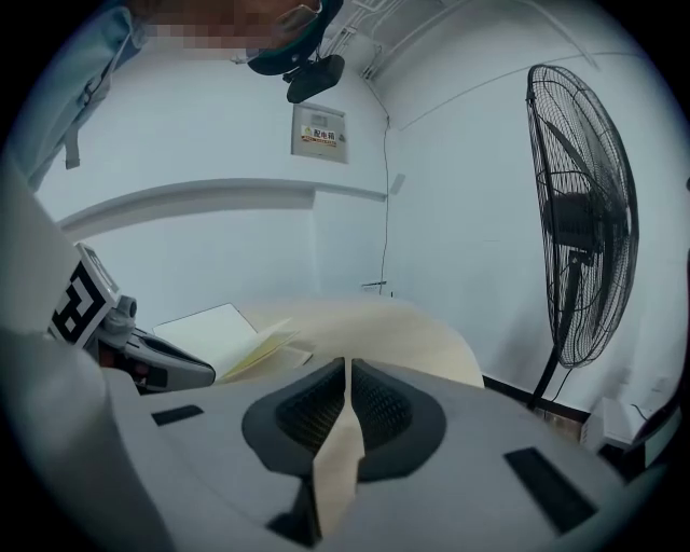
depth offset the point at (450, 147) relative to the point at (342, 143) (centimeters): -25.6
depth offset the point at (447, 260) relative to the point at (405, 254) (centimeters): -32.4
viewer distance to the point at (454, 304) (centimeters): 112.1
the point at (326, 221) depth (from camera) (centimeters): 120.2
